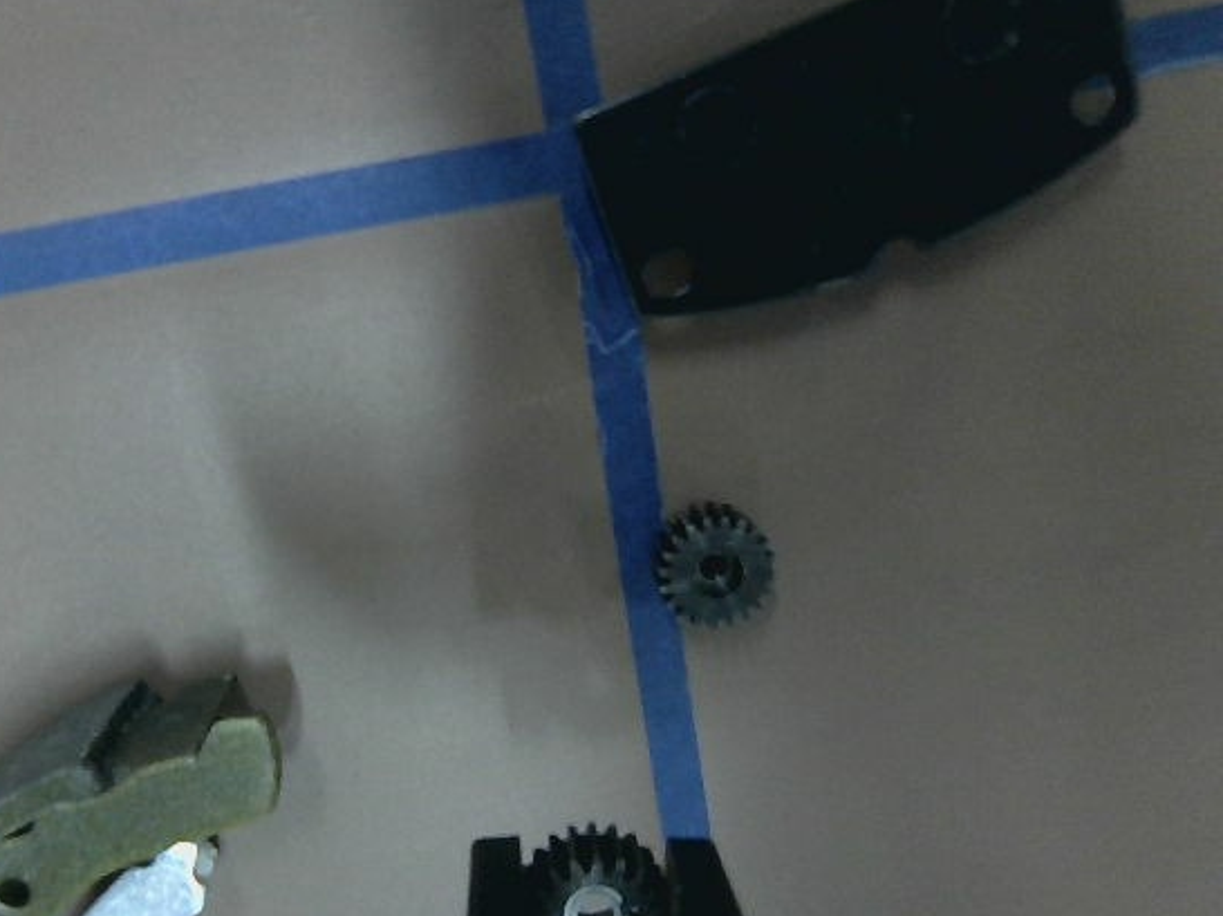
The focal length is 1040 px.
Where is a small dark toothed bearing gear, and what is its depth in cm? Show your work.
Pixel: (713, 558)
Endpoints: (714, 505), (714, 625)
Size in the image = 625 - 505 = 120 px
Actual size: about 2.2 cm
Depth = focal length * actual size / size in the image = 1040 * 2.2 / 120 = 19.1 cm
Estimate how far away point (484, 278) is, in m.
0.181
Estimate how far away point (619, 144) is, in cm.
16.7
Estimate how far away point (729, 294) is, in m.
0.175
